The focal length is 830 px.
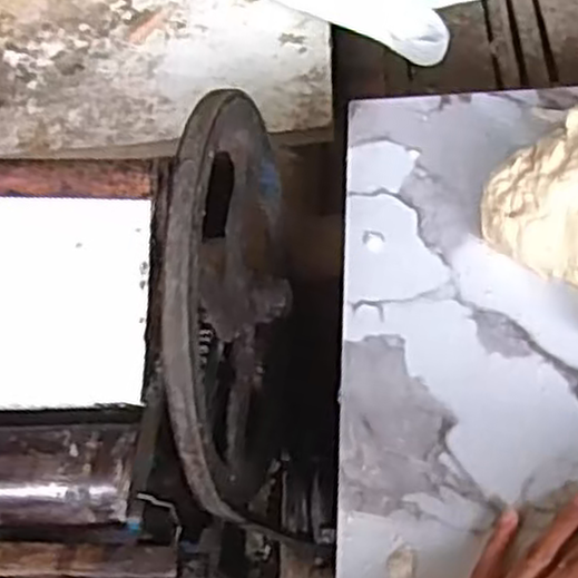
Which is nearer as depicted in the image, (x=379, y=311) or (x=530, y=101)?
(x=379, y=311)

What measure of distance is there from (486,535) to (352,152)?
281mm

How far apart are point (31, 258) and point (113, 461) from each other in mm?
533

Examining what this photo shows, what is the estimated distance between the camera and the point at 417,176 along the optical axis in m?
0.571

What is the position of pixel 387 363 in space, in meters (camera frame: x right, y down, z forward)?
(0.061, 0.045, 0.503)

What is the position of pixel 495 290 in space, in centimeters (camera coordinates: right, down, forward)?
(13.1, 0.1, 51.5)

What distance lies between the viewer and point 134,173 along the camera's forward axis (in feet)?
1.586

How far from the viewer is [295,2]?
0.975 meters

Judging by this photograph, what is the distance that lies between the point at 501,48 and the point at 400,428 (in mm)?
807

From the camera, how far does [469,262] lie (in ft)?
1.732

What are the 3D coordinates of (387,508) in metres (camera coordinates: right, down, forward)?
(0.055, 0.120, 0.460)

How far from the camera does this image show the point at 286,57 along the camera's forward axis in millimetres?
946

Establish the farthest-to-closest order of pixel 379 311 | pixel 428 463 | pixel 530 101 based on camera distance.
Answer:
1. pixel 530 101
2. pixel 379 311
3. pixel 428 463

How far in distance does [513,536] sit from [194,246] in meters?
0.224

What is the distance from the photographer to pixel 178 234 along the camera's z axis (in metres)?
0.418

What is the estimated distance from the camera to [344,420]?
492mm

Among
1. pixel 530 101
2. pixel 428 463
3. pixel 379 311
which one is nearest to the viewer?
pixel 428 463

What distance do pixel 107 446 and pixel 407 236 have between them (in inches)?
8.78

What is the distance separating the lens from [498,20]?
115.7cm

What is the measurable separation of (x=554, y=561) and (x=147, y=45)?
0.776m

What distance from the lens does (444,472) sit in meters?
0.464
